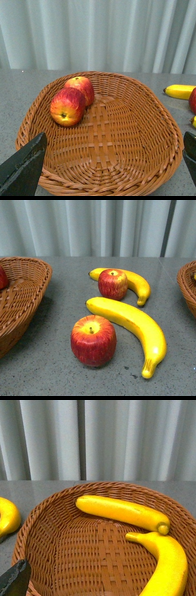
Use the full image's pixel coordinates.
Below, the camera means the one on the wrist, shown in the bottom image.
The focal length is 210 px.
Q1. Horizontally speaking, is the side banana @ (161, 583) right of the tool tip? Reply YES or NO.
A1. YES

Q2. Can you tell how far the far-wall banana @ (121, 512) is from the camera? [cm] Answer in a sentence.
A2. The depth is 38.1 centimeters.

Q3. How far forward, along the gripper's axis, is the side banana @ (161, 583) from the tips of the jaws? [cm] Tell me briefly.
A3. 9.0 centimeters or so.

